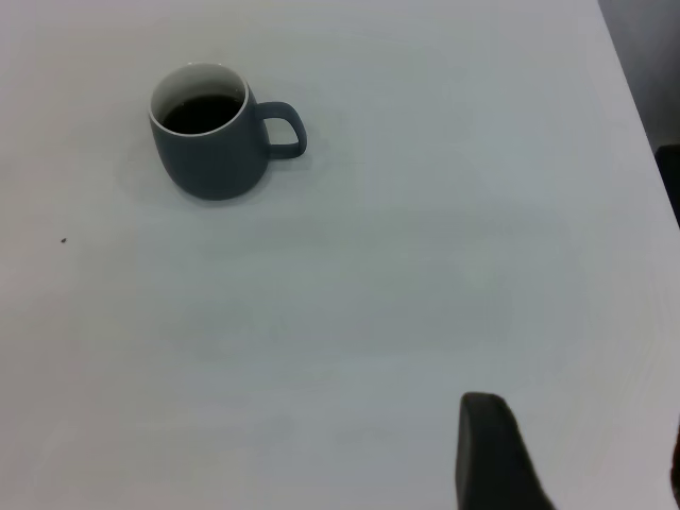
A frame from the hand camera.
In this picture, how far from the camera is the spot at (95,202)?
23.2 inches.
Give me the depth of the spot at (75,308).
21.0 inches.
Out of the spot at (336,52) and the spot at (295,244), which one is the farther away?
The spot at (336,52).
